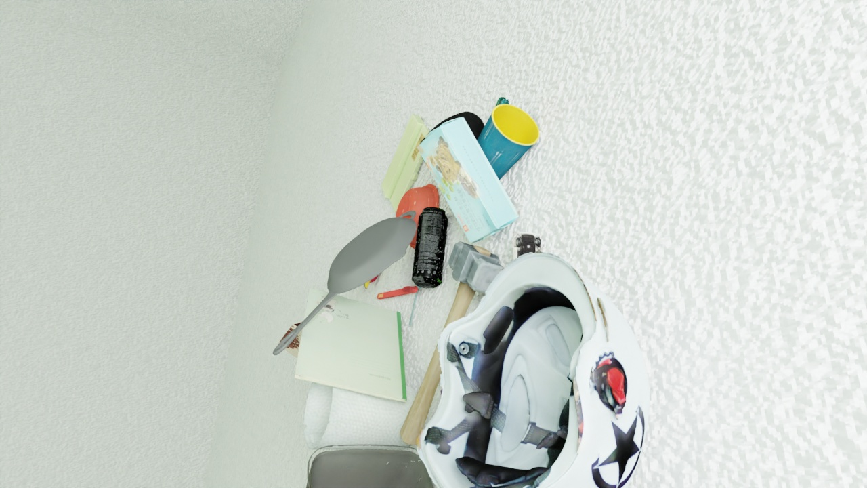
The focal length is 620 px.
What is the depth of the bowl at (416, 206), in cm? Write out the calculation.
Opposite edges: (439, 196), (410, 244)
Actual span: about 10.9 cm
Apparent span = sqrt((439 - 410)^2 + (244 - 196)^2) = 56 px
Depth = focal length * actual span / apparent span = 620 * 10.9 / 56 = 120.7 cm
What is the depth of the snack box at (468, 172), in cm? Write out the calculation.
Opposite edges: (436, 128), (495, 232)
Actual span: about 17.7 cm
Apparent span = sqrt((495 - 436)^2 + (232 - 128)^2) = 120 px
Depth = focal length * actual span / apparent span = 620 * 17.7 / 120 = 91.5 cm
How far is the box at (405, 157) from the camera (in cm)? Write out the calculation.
Opposite edges: (424, 121), (390, 202)
Actual span: about 18.8 cm
Apparent span = sqrt((424 - 390)^2 + (202 - 121)^2) = 88 px
Depth = focal length * actual span / apparent span = 620 * 18.8 / 88 = 132.5 cm
